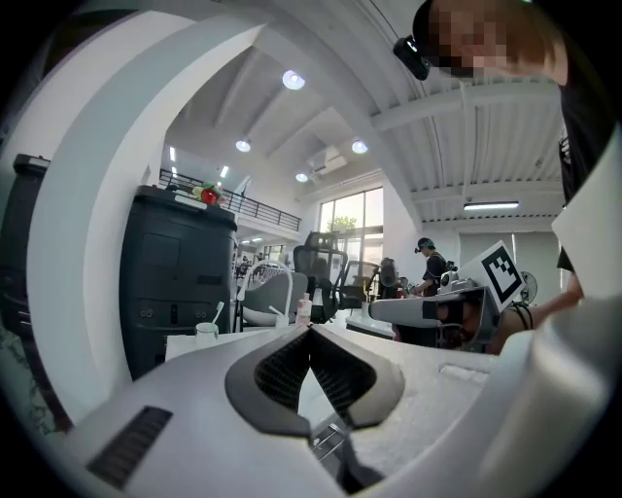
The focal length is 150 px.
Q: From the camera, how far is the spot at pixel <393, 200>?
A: About 4.659 m from the camera.
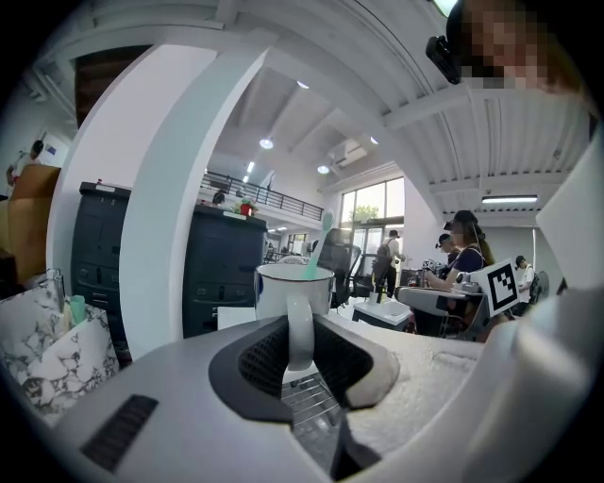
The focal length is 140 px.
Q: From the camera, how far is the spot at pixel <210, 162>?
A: About 4.642 m from the camera.
